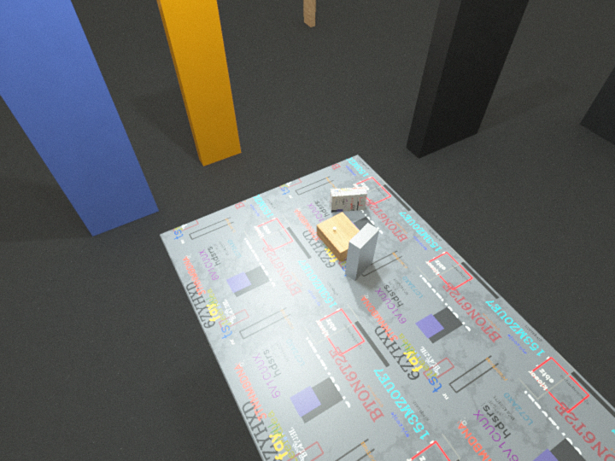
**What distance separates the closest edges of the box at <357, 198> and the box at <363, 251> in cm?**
about 13.1 centimetres

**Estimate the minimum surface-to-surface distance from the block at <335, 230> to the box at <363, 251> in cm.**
about 1.5 centimetres

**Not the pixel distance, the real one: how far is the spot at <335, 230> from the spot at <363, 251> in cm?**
about 12.0 centimetres

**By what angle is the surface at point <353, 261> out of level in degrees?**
about 90 degrees

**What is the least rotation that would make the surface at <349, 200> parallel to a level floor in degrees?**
about 90 degrees

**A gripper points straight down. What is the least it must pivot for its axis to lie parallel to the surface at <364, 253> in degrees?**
about 0 degrees

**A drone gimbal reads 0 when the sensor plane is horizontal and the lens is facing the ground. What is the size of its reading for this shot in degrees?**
about 39 degrees

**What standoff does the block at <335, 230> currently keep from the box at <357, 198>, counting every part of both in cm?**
about 2.9 centimetres

